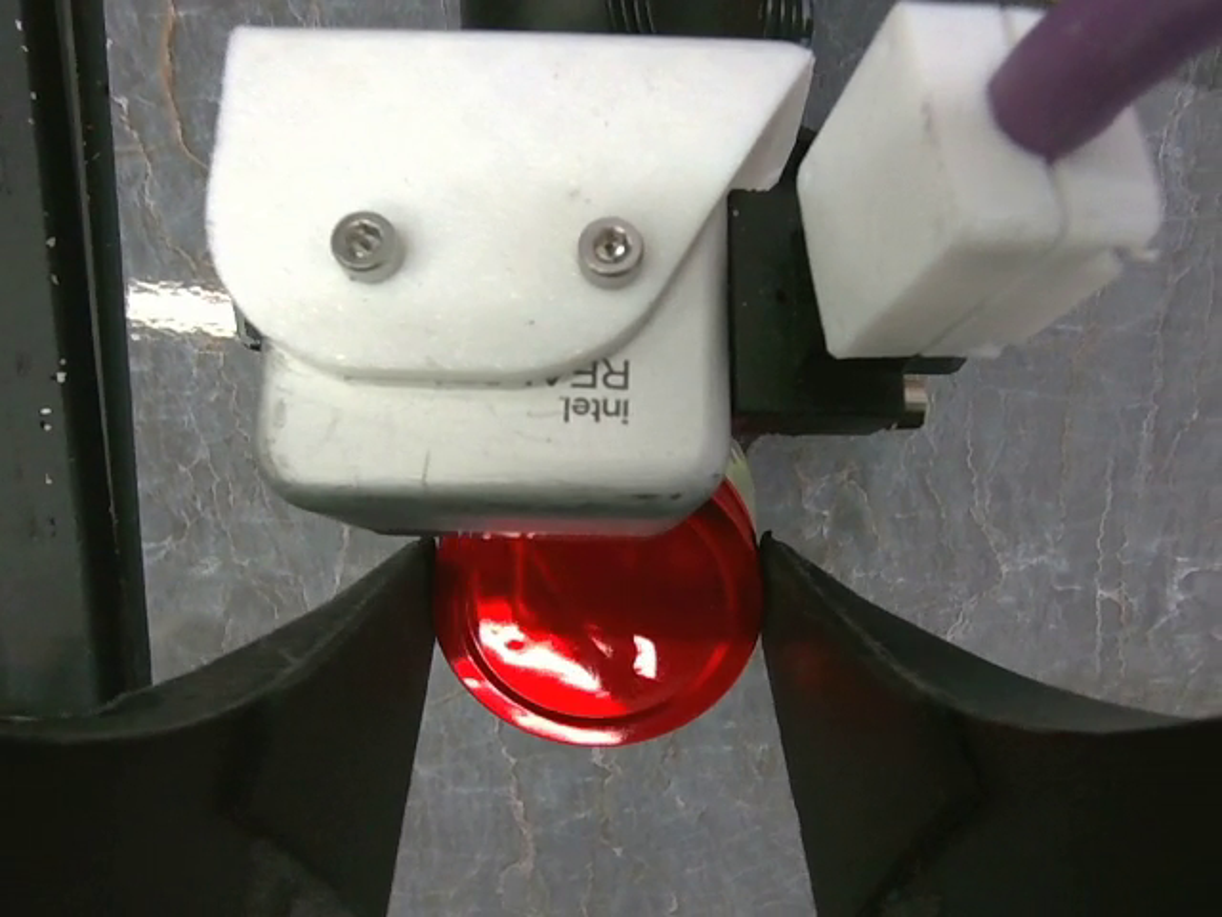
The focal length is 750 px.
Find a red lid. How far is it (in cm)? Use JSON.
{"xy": [596, 640], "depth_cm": 14.0}
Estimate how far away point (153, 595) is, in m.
0.279
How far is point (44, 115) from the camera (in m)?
0.224
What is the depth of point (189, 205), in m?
0.233
